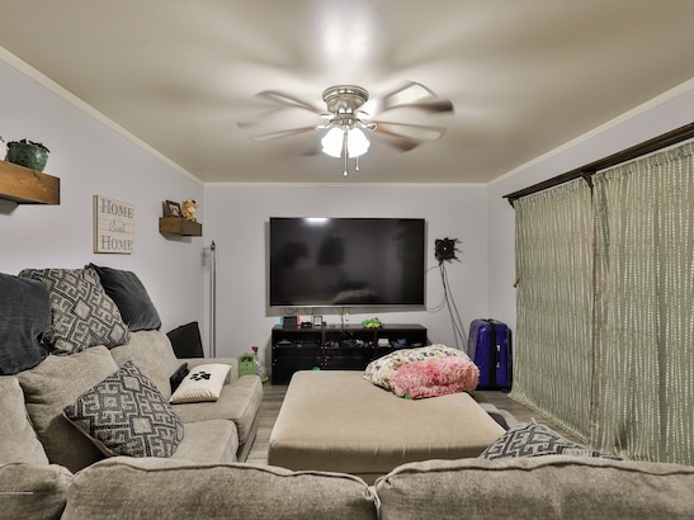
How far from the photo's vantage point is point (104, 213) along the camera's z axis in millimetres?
2612

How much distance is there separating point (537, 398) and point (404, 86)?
124 inches

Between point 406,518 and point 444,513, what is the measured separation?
73 millimetres

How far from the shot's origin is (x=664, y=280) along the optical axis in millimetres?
2365

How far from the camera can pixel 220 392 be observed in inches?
105

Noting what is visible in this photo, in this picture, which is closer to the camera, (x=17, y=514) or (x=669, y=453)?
(x=17, y=514)

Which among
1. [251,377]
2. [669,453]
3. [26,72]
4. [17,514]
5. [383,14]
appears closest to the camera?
[17,514]

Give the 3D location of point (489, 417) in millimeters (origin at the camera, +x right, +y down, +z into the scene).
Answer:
(836, 933, 2345)

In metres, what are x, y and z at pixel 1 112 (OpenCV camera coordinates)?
(-1.61, -0.69, 1.76)

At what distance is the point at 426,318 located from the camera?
499 centimetres

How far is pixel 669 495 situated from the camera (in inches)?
31.0

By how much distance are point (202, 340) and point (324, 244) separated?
188 cm

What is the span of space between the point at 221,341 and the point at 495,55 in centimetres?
423

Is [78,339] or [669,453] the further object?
[669,453]

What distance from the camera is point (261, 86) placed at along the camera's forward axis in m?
2.14

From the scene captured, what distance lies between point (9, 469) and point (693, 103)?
10.7ft

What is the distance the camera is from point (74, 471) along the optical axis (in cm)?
164

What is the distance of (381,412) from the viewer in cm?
240

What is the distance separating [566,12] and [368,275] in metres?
3.48

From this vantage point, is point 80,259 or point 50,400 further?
point 80,259

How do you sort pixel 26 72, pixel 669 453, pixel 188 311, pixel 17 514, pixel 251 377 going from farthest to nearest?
1. pixel 188 311
2. pixel 251 377
3. pixel 669 453
4. pixel 26 72
5. pixel 17 514

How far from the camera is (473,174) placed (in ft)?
14.8

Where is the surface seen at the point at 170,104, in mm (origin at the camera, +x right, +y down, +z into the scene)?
(-1104, -971, 2394)
